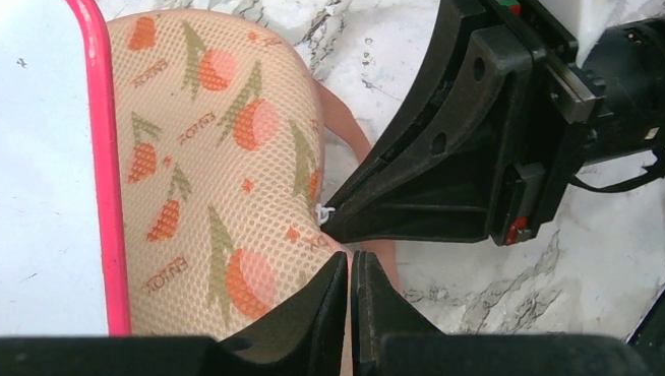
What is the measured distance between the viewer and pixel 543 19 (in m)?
0.14

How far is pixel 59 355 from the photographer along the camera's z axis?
0.04 metres

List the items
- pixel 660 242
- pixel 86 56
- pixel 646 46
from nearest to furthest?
pixel 86 56 < pixel 646 46 < pixel 660 242

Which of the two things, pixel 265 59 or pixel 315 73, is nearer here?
pixel 265 59

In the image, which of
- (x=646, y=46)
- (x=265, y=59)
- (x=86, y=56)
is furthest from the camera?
(x=265, y=59)

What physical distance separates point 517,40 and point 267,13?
8.90 inches

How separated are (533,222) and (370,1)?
22.5 cm

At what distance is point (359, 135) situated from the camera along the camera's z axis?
293 mm

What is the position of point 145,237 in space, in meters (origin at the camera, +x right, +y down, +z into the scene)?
(-0.084, 0.023, 0.207)

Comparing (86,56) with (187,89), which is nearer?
(86,56)

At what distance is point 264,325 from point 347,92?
0.24 meters

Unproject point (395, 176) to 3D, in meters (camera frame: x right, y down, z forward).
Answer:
(0.026, -0.005, 0.182)

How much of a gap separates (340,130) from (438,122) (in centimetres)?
12.6

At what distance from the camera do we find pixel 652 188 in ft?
1.01

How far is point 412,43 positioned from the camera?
0.33 m

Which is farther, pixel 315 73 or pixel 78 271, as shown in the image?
pixel 315 73

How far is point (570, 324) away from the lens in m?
0.27

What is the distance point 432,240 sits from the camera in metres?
0.21

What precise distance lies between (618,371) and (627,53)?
0.17 meters

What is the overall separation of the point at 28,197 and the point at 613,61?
20.2cm

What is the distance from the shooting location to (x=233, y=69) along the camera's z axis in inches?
9.11

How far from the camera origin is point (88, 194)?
13.7 cm

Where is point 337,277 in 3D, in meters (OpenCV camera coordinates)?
(0.001, 0.023, 0.115)
